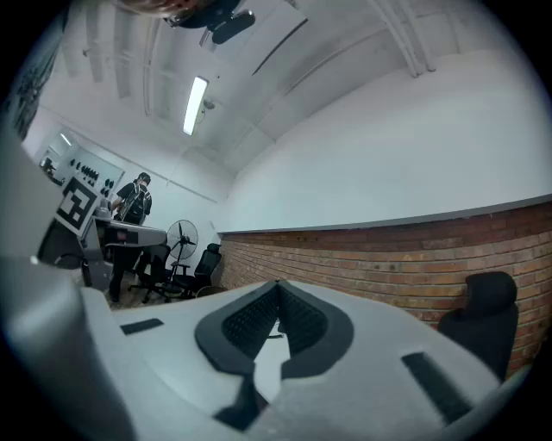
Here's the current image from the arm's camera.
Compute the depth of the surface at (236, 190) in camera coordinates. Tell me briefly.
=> Roughly 108.4 inches from the viewpoint.
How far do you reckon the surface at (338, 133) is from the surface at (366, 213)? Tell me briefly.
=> Approximately 33.6 inches.
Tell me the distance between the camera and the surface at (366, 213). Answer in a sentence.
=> It's roughly 25.1 inches from the lens.
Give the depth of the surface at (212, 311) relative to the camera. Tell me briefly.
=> About 2.4 inches from the camera.
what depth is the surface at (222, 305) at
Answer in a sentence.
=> The depth is 2.7 inches.
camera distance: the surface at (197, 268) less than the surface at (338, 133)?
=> Nope
